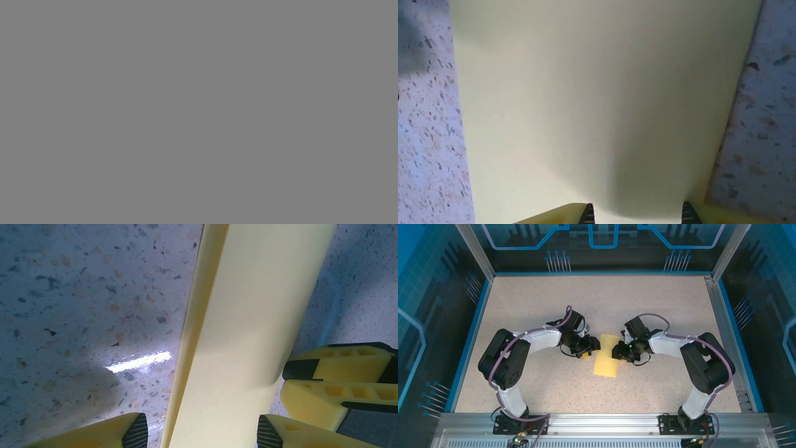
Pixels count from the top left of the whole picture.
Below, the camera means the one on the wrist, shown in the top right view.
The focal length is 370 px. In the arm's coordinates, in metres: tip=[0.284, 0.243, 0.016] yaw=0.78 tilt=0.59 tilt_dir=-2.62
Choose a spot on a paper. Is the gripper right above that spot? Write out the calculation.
Paper: at (613, 24)
Spot straight below the gripper: (656, 202)
Error right in the picture ≈ -0.012 m
Error up in the picture ≈ 0.047 m
Picture right, in the arm's axes = (cos(yaw), sin(yaw)) = (cos(0.78), sin(0.78)) = (0.711, 0.703)
Picture up, in the arm's axes = (-sin(yaw), cos(yaw)) = (-0.703, 0.711)
Move = error right * picture right + error up * picture up = -0.012 * (0.711, 0.703) + 0.047 * (-0.703, 0.711) = (-0.042, 0.025) m
Goal = tip + move = (0.284, 0.243) + (-0.042, 0.025) = (0.242, 0.268) m
Length of the move = sqrt((-0.042)^2 + 0.025^2) = 0.049 m
Lined up (within 0.02 m)? 0.049 >= 0.02, so no
